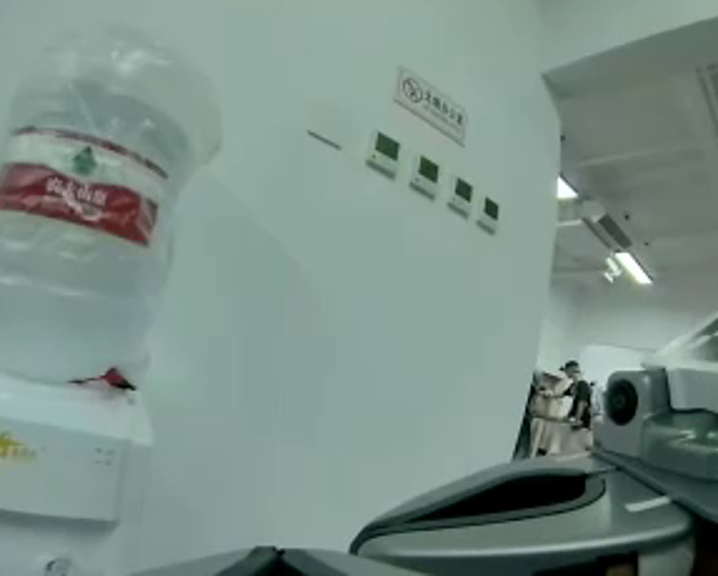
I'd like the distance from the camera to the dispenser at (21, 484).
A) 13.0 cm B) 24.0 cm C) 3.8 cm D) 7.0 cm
B
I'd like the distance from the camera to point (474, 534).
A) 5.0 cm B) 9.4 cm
B
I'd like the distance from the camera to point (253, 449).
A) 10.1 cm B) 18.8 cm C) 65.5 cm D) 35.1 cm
C
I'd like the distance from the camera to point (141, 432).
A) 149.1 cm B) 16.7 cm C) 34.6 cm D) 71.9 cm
C
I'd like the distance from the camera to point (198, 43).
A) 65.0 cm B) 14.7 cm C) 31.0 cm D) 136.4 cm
A
